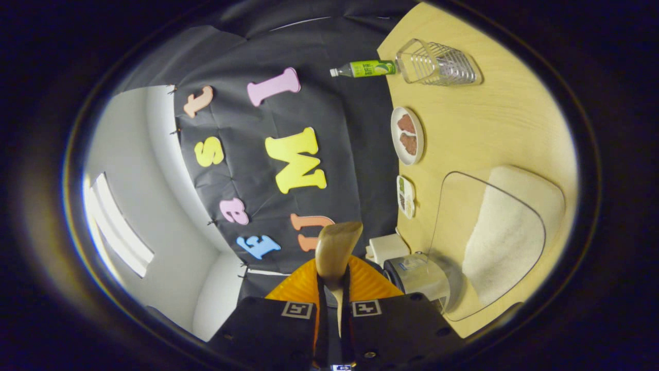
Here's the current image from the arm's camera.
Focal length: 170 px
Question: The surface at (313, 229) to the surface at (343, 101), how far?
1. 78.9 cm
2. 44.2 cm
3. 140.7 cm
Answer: 1.

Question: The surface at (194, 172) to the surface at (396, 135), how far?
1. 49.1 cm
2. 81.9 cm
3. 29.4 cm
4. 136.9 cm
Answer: 4.

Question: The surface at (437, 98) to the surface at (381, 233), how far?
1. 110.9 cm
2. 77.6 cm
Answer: 2.

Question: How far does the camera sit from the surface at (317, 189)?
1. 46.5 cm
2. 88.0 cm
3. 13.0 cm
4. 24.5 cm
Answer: 2.

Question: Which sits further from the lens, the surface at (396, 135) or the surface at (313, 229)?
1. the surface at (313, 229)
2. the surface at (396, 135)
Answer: 1.

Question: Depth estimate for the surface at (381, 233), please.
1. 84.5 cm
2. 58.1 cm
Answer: 1.

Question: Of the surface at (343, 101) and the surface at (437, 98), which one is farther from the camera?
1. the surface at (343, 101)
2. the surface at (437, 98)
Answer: 1.

